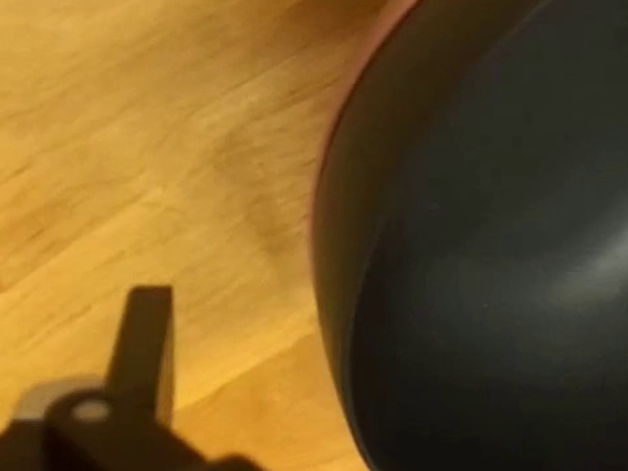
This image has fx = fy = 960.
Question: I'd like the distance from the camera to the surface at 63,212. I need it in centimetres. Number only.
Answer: 30.2

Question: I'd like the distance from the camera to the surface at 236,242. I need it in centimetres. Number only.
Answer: 31.2

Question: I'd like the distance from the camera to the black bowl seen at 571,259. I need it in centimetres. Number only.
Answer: 30.9

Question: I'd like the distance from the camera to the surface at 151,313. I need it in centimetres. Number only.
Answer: 14.4

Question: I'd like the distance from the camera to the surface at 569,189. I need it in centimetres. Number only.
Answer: 30.0

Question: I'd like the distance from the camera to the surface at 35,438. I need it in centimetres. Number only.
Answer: 11.5

